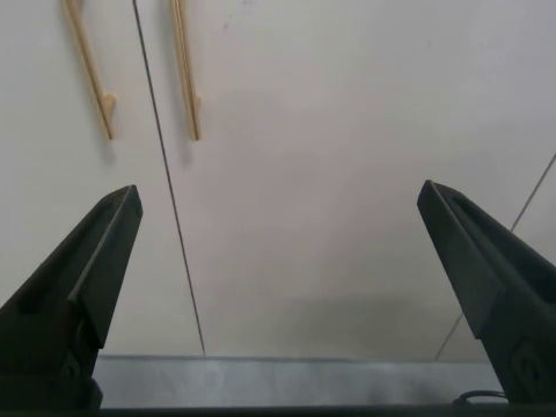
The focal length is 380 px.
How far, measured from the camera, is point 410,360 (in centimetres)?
79.6

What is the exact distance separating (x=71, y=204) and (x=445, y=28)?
0.410 m

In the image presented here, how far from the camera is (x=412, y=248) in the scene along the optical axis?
1.610ft

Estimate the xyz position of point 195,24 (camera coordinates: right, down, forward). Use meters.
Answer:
(-0.066, -0.146, 0.297)

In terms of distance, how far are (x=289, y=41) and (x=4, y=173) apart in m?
0.325

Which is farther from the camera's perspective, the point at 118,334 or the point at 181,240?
the point at 118,334

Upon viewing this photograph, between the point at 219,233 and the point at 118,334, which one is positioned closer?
the point at 219,233

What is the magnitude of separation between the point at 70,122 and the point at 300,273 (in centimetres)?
33.2

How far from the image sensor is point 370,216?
44.8 cm

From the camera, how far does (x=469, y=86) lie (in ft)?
1.141

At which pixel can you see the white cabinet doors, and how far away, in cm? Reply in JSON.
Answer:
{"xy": [266, 174], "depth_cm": 40.0}

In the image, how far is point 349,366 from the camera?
78.7 centimetres

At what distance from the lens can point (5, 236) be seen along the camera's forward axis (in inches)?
17.44

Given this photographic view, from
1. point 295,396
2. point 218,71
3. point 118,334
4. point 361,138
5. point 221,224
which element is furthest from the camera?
point 295,396

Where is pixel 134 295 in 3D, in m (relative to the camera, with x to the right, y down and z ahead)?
(-0.210, 0.128, 0.537)

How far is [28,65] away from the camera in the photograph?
12.22 inches

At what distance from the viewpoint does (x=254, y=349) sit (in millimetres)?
657

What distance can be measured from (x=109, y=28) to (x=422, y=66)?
0.863 ft
